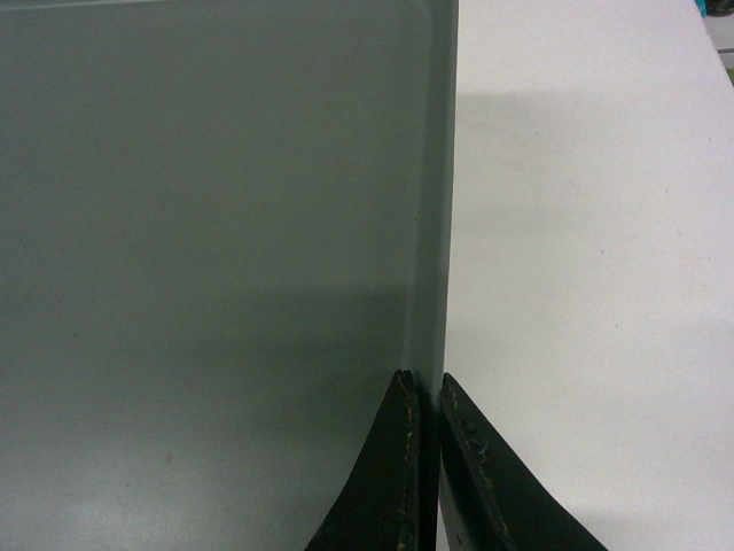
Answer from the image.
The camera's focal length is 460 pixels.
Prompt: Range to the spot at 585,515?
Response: Roughly 17.4cm from the viewpoint.

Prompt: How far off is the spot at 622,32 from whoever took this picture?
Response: Approximately 28.2cm.

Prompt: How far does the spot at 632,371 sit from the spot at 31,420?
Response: Roughly 21.2cm in a straight line.

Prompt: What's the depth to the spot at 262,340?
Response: It's 11.7cm away.

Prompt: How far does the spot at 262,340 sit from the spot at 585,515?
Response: Close to 14.3cm.

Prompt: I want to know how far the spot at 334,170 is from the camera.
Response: 13.4cm or so.

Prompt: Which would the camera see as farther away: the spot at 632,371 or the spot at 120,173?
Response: The spot at 632,371, by depth.

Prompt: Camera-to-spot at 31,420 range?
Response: About 11.5cm.

